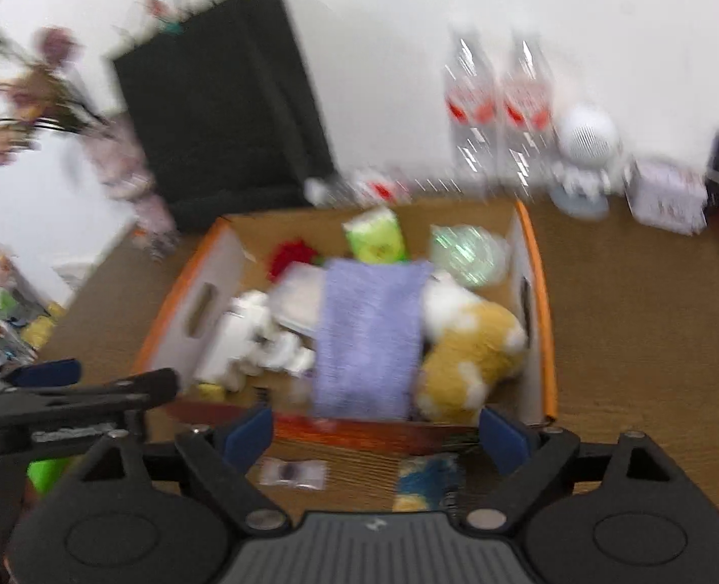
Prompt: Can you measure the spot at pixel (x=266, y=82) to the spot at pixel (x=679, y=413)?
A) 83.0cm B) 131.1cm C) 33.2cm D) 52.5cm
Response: D

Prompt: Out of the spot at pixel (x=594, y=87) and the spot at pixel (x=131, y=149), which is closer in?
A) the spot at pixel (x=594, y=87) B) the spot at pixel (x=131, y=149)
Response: A

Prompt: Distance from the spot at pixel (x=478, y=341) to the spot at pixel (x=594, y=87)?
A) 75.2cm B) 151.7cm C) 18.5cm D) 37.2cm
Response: D

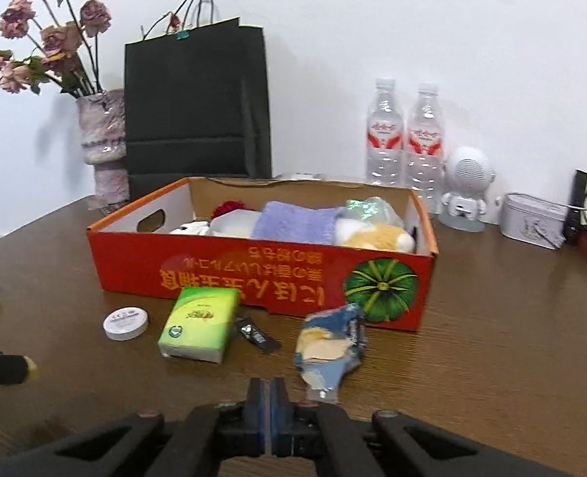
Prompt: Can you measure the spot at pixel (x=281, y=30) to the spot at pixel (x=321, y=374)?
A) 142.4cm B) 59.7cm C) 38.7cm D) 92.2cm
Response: B

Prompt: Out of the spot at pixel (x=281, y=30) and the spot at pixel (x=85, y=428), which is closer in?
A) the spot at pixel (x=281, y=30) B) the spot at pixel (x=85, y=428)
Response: B

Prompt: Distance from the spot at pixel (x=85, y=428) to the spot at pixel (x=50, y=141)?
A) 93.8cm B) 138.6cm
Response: A

